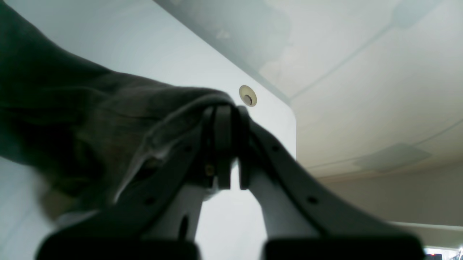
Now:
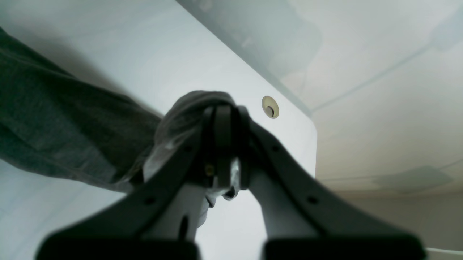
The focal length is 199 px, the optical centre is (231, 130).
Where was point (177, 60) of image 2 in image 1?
[148, 53]
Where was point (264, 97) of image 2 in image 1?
[241, 86]
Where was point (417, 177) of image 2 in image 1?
[394, 155]
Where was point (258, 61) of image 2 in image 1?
[233, 53]
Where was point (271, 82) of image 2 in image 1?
[248, 72]
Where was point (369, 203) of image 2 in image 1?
[353, 185]
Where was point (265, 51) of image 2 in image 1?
[239, 42]
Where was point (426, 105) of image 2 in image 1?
[394, 84]
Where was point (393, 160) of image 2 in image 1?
[370, 140]
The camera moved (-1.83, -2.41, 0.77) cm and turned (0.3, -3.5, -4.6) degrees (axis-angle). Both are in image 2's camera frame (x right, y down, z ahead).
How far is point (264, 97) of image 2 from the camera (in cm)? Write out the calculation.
Same point in image 1: (241, 86)
Lens distortion: small
Corrected for the turn = (241, 86) rotated by (-0.3, 3.5, 4.6) degrees = (257, 88)
Parallax in y = 88 - 97 = -9 px, too small to triangulate
Estimated depth ~ 52.5 cm
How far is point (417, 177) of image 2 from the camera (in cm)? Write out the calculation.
Same point in image 1: (394, 155)
Lens distortion: small
Corrected for the turn = (394, 155) rotated by (-0.3, 3.5, 4.6) degrees = (413, 172)
Parallax in y = 172 - 177 = -5 px, too small to triangulate
Estimated depth ~ 91.2 cm
